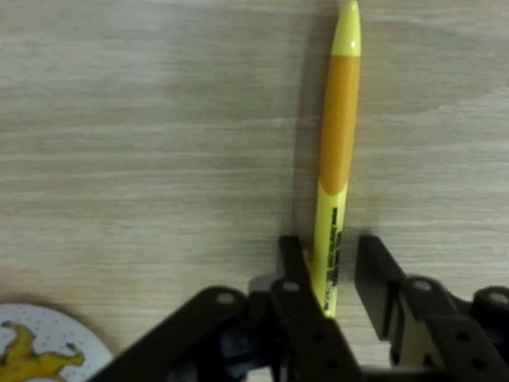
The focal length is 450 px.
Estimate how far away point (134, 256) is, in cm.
16.9
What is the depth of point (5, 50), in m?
0.144
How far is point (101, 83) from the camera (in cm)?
14.8
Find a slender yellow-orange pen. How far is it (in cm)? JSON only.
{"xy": [339, 147], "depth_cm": 14.8}
